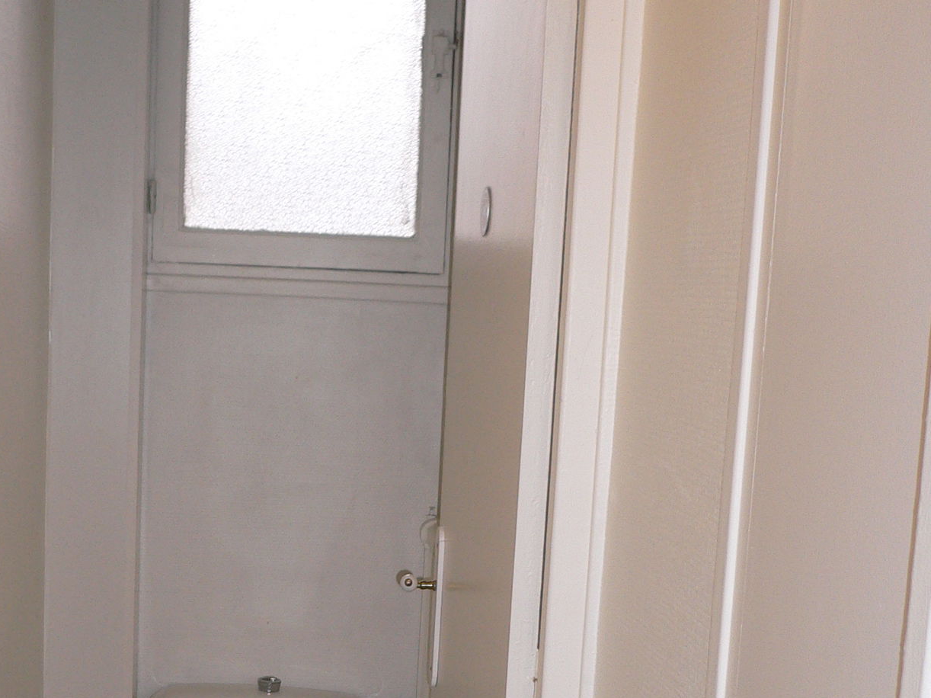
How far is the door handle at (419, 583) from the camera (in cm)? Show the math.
Endpoints: (438, 526), (430, 685)
Physical span ≈ 23.9 cm
Apparent span = √((438 - 430)² + (685 - 526)²) = 159 px
Focal length ≈ 1640 px
Distance from the camera = focal length · physical span / apparent span = 1640 · 23.9 / 159 = 246.5 cm
